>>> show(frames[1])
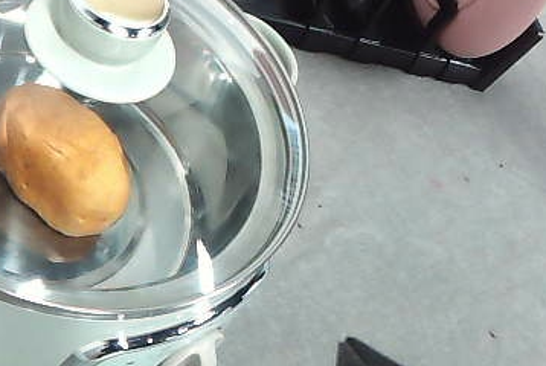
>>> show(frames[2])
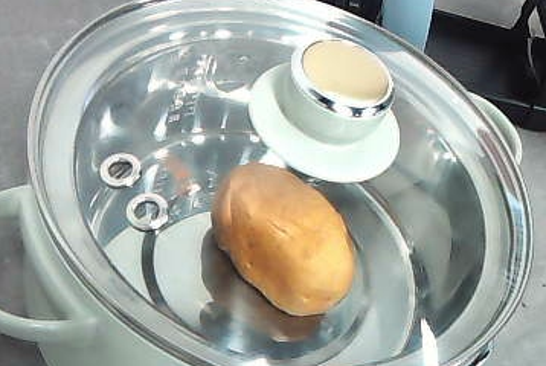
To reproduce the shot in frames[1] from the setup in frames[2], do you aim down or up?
Down.
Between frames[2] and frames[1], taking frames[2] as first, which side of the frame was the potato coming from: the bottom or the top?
The bottom.
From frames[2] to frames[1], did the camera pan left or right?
Right.
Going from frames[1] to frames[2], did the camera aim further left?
Yes.
